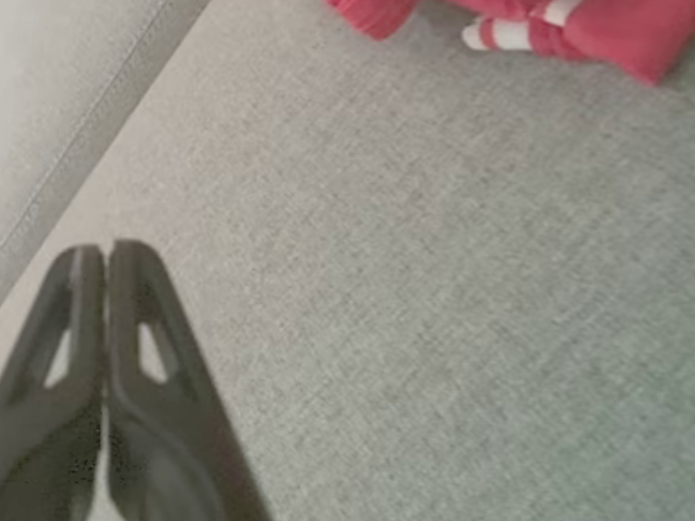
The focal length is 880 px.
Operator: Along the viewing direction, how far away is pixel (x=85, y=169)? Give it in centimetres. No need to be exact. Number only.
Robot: 64
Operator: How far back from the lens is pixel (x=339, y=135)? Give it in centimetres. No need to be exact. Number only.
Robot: 27
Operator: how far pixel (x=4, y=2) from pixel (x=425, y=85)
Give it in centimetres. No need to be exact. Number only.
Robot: 80
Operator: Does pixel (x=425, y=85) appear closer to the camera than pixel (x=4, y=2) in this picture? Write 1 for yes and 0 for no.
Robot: 1
